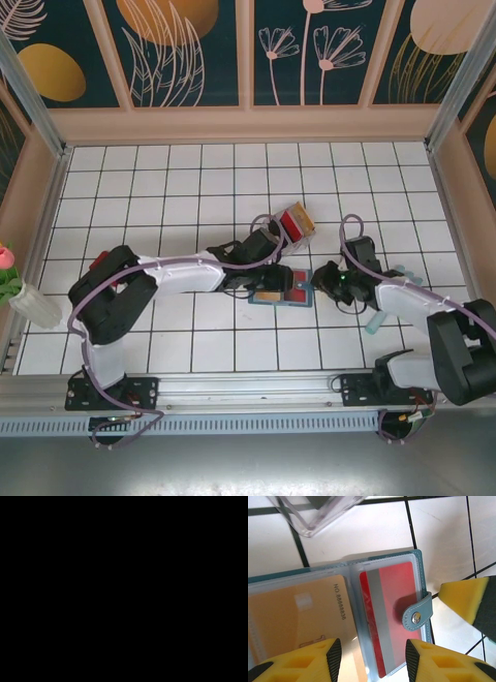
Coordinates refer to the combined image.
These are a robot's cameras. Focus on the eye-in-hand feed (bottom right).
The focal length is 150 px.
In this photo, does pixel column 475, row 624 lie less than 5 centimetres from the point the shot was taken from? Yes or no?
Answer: no
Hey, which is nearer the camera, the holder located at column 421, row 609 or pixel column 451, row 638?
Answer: the holder located at column 421, row 609
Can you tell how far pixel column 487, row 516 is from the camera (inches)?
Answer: 8.2 inches
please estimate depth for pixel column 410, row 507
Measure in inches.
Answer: 5.5 inches
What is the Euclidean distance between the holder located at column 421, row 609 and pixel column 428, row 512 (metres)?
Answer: 0.098 metres
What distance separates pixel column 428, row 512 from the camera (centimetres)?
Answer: 15.3 centimetres
